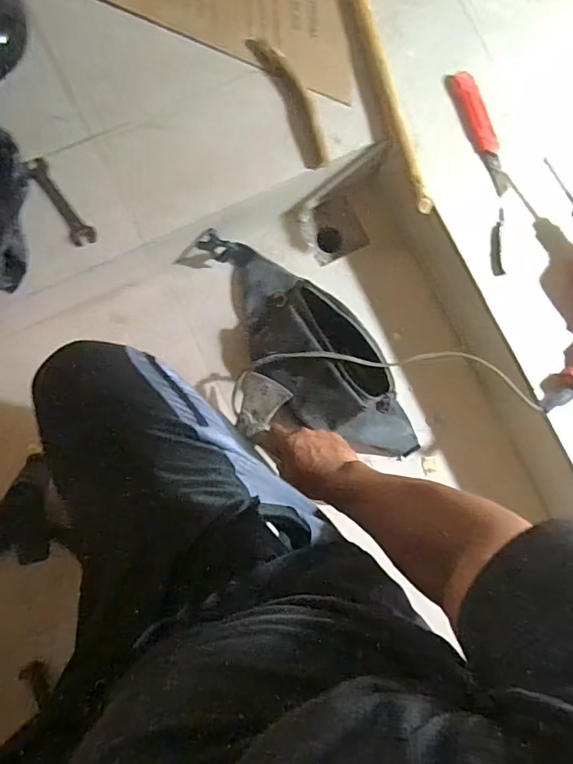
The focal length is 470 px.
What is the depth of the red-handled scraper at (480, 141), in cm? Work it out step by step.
Edges: (455, 73), (506, 191)
Actual size parallel to the image plane: about 19.0 cm
Apparent size = sqrt((506 - 455)^2 + (191 - 73)^2) = 129 px
Distance from the camera = focal length * actual size / apparent size = 470 * 19.0 / 129 = 69.2 cm
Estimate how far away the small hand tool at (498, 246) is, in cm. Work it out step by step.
Edges: (499, 208), (501, 276)
Actual size parallel to the image plane: about 10.0 cm
Apparent size = sqrt((501 - 499)^2 + (276 - 208)^2) = 68 px
Distance from the camera = focal length * actual size / apparent size = 470 * 10.0 / 68 = 69.1 cm
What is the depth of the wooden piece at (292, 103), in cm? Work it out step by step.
Edges: (262, 39), (324, 165)
Actual size parallel to the image plane: about 20.2 cm
Apparent size = sqrt((324 - 262)^2 + (165 - 39)^2) = 140 px
Distance from the camera = focal length * actual size / apparent size = 470 * 20.2 / 140 = 67.8 cm
